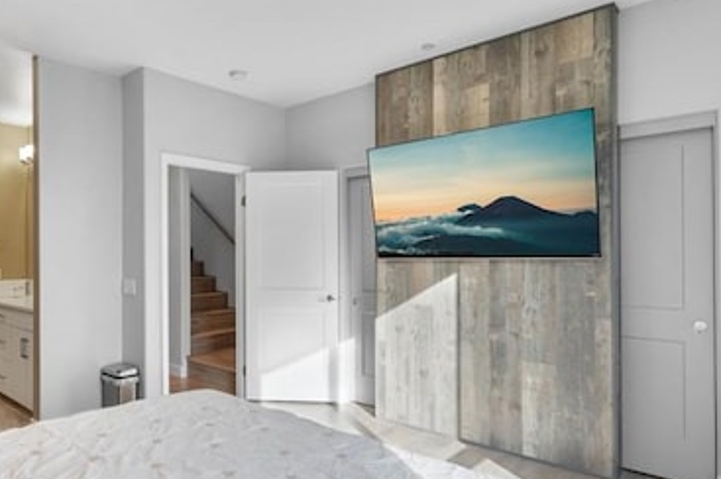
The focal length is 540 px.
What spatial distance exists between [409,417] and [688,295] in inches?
72.0

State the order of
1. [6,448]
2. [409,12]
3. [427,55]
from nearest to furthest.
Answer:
[6,448] → [409,12] → [427,55]

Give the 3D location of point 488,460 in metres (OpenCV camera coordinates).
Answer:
(0.73, 1.33, 3.48)

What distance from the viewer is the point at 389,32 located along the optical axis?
3.44 m

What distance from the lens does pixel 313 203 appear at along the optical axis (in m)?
4.51

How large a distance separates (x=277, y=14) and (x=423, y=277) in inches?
78.9

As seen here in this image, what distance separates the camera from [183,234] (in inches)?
224

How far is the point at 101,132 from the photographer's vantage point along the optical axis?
3.68m

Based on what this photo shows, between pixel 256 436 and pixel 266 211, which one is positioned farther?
pixel 266 211

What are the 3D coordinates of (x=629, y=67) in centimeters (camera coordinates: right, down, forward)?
(143, -94, 338)

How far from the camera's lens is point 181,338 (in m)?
5.48

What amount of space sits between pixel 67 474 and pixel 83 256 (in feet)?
7.99

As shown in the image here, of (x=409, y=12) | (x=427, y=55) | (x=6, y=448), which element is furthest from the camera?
(x=427, y=55)

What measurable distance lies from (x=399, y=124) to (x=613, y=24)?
1.36 m

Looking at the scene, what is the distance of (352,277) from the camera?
15.1ft

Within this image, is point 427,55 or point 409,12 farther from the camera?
point 427,55

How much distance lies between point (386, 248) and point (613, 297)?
1441mm

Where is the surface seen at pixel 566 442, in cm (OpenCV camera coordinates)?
(114, 118, 343)

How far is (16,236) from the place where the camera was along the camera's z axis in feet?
17.0

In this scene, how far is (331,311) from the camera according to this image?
4515mm

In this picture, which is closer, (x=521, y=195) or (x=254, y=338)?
(x=521, y=195)

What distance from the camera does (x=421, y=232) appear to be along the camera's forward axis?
12.9 ft

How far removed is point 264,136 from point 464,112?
5.84ft
